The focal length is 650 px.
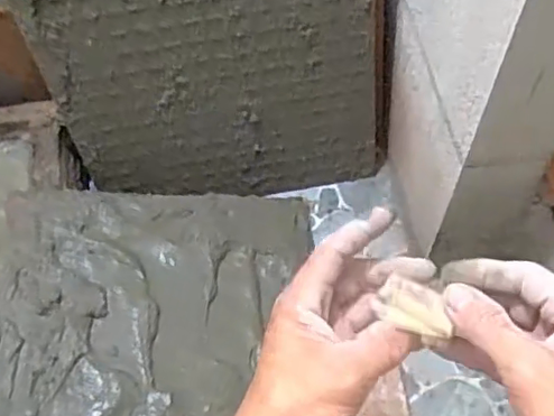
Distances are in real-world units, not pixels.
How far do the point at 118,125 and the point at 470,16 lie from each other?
1.480ft

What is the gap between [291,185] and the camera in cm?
93.2

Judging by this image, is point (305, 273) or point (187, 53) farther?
point (187, 53)

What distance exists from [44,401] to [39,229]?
19.9 centimetres

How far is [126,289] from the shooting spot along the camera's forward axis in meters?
0.758

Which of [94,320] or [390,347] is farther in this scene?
[94,320]

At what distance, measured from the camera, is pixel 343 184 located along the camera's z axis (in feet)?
3.101

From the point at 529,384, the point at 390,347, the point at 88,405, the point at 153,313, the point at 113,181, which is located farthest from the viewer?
the point at 113,181

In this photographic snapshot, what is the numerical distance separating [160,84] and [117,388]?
13.85 inches

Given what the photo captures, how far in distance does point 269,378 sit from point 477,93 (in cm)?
34.1

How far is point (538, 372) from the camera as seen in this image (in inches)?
12.53

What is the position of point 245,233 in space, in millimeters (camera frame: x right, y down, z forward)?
(-41, 33, 842)

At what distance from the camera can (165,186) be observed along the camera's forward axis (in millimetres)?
897

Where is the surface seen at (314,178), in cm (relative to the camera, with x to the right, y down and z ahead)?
(5.4, -4.2, 93.1)

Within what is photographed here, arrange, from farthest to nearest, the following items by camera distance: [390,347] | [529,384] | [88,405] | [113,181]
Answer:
[113,181] > [88,405] > [390,347] > [529,384]

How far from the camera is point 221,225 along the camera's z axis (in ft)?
2.745

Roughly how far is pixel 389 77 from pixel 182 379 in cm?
45.7

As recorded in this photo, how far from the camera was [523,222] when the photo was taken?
735 mm

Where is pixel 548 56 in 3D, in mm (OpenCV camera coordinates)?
(217, -121, 519)

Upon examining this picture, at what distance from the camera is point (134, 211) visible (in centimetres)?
81.2

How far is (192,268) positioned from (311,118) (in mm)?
245

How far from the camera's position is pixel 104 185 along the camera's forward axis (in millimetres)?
892

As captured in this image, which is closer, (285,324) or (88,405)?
(285,324)
